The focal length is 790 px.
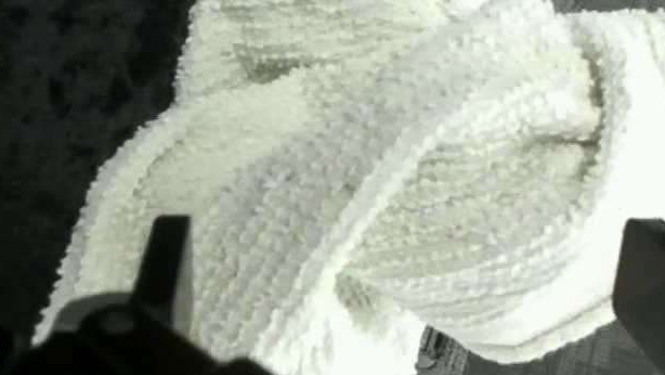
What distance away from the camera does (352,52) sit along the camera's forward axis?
0.226 metres

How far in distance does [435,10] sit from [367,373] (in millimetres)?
115

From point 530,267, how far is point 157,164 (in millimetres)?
97

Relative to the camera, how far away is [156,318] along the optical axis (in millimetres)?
117

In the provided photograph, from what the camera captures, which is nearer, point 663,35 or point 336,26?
point 663,35

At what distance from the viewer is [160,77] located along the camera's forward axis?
0.734 feet

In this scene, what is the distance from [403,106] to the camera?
184 millimetres

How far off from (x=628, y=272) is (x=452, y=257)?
0.045m

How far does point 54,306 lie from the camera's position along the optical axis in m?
0.203

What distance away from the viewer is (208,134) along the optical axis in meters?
0.210

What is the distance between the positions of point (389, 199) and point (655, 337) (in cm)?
6.6

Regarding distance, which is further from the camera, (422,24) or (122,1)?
(422,24)

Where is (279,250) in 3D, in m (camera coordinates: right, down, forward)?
(-0.013, 0.015, 0.187)

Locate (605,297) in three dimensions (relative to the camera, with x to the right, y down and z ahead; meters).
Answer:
(0.068, 0.027, 0.208)

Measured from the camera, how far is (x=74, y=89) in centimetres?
21.1

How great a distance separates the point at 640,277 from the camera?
0.158m
